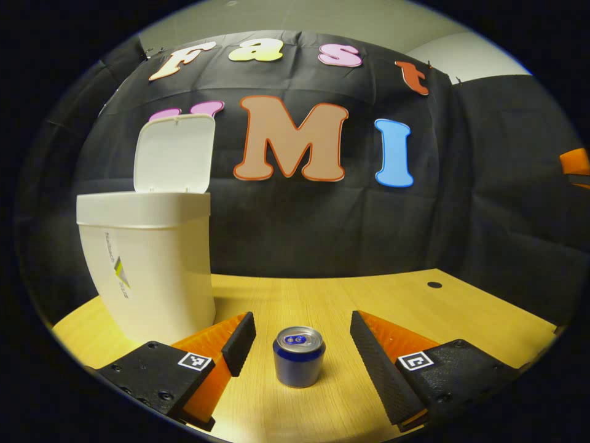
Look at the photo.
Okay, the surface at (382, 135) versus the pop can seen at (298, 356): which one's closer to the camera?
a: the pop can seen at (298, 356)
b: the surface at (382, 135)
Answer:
a
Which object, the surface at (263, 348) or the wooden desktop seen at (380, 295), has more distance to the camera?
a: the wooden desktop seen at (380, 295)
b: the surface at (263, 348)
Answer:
a
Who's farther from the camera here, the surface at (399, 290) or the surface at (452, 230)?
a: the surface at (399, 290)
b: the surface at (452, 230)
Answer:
b
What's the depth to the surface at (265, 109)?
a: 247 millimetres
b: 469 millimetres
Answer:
b
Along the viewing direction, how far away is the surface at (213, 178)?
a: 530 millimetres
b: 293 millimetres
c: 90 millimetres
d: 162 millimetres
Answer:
a
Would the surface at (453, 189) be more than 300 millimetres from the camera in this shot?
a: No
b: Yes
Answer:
b
